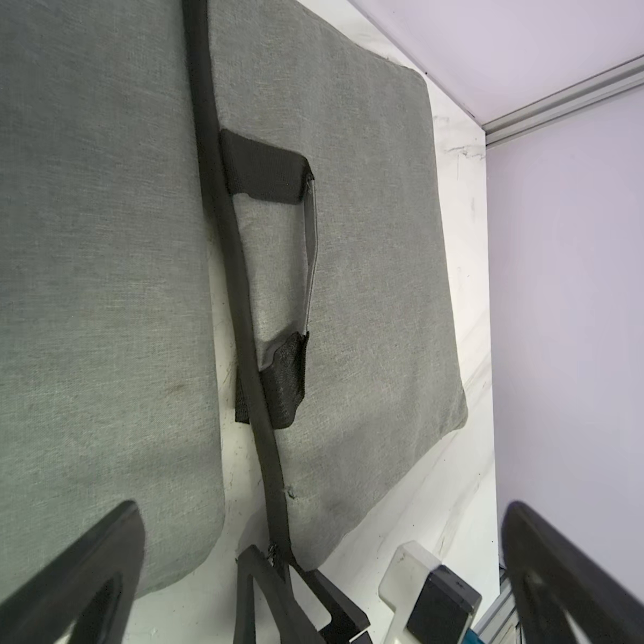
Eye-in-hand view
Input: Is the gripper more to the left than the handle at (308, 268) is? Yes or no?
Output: No.
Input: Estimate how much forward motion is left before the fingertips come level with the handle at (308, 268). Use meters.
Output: 0.187
